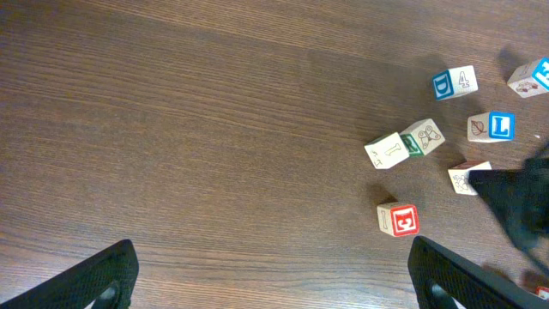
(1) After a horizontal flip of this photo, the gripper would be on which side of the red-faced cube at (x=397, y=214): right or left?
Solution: Right.
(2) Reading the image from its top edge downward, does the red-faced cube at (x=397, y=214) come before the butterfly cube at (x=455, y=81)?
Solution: No.
